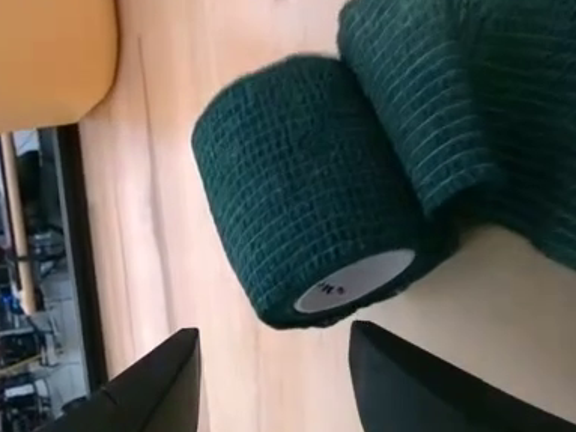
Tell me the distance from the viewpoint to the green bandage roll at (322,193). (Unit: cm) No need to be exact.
10 cm

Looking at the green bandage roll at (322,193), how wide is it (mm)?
42 mm

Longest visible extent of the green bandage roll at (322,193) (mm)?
59 mm

